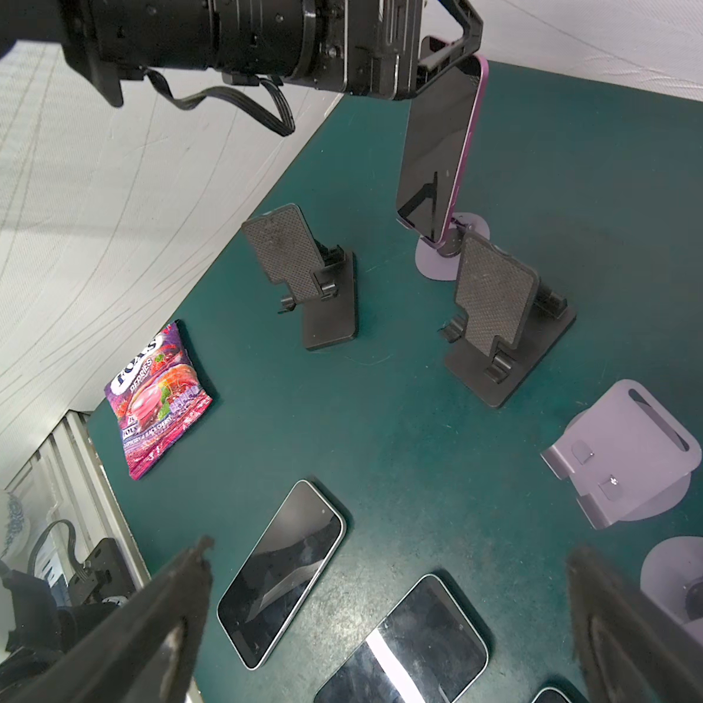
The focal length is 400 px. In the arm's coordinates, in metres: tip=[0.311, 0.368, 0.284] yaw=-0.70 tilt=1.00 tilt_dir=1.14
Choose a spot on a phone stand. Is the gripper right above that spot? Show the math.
Phone stand: pixel (314, 269)
Spot straight below the gripper: (513, 565)
Error right in the image ≈ -0.153 m
Error up in the image ≈ 0.256 m
Image right, in the arm's axes = (cos(yaw), sin(yaw)) = (cos(-0.70), sin(-0.70)) = (0.765, -0.644)
Image up, in the arm's axes = (-sin(yaw), cos(yaw)) = (0.644, 0.765)
Move = error right × image right + error up × image up = -0.153 × (0.765, -0.644) + 0.256 × (0.644, 0.765) = (0.048, 0.294) m
New position = tip + move = (0.311, 0.368) + (0.048, 0.294) = (0.359, 0.662) m
Length of the move = √(0.048² + 0.294²) = 0.298 m
Lined up (within 0.02 m)? 0.298 ≥ 0.02, so no
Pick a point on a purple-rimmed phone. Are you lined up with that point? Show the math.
Purple-rimmed phone: pixel (444, 109)
Spot straight below the gripper: (513, 565)
Error right in the image ≈ 0.009 m (measured in the arm's xy plane; from this camera angle, the point appears left of the landing spot)
Error up in the image ≈ 0.304 m
Image right, in the arm's axes = (cos(yaw), sin(yaw)) = (cos(-0.70), sin(-0.70)) = (0.765, -0.644)
Image up, in the arm's axes = (-sin(yaw), cos(yaw)) = (0.644, 0.765)
Move = error right × image right + error up × image up = 0.009 × (0.765, -0.644) + 0.304 × (0.644, 0.765) = (0.203, 0.227) m
New position = tip + move = (0.311, 0.368) + (0.203, 0.227) = (0.514, 0.595) m
Length of the move = √(0.203² + 0.227²) = 0.305 m
Lined up (within 0.02 m)? 0.305 ≥ 0.02, so no
